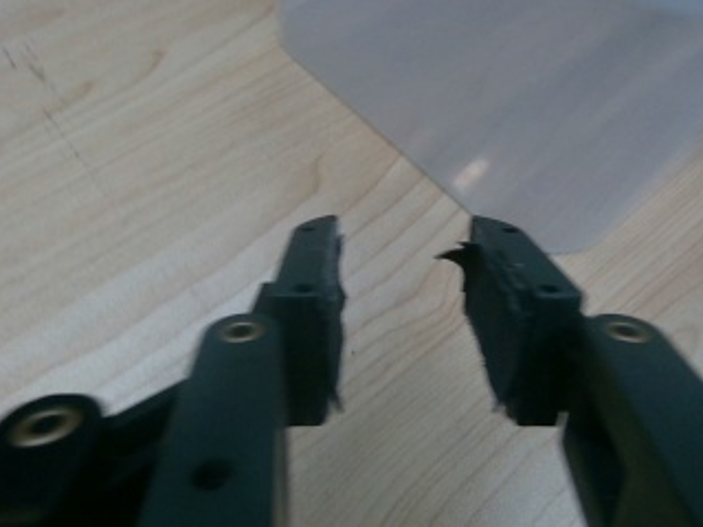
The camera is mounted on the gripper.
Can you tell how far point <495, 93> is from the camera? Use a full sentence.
Relative to the camera, point <495, 93> sits at a depth of 20.1 centimeters.

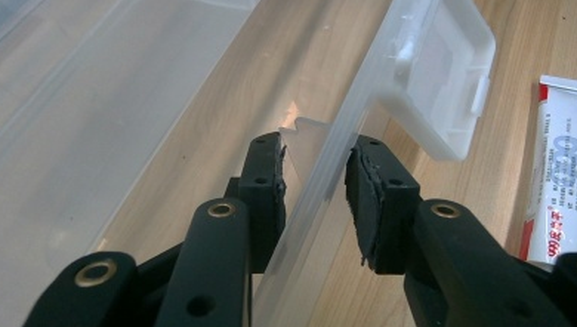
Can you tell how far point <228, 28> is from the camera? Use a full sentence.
Relative to the camera, point <228, 28> sits at a depth of 26.8 centimeters.

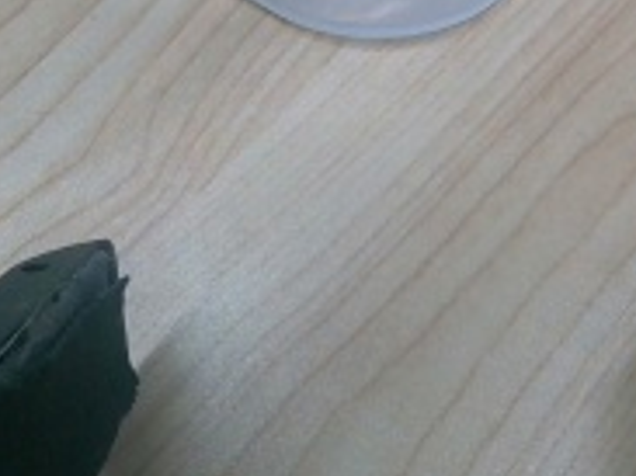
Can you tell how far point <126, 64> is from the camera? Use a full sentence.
Relative to the camera, point <126, 64> sits at a depth of 12.9 centimeters.

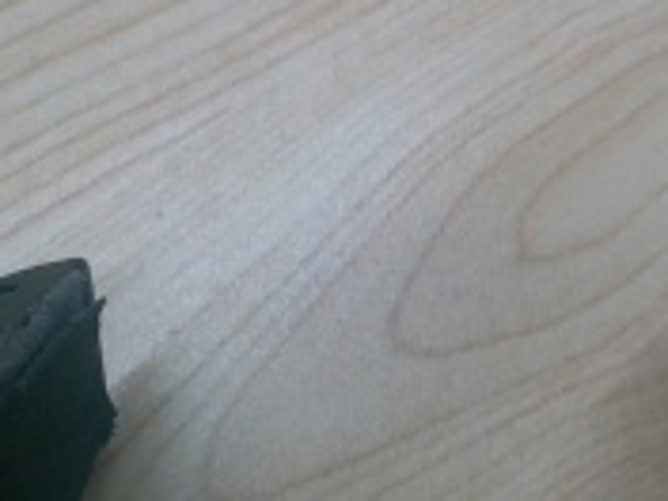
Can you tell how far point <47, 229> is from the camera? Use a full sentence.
Relative to the camera, point <47, 229> sits at a depth of 11.3 centimeters.

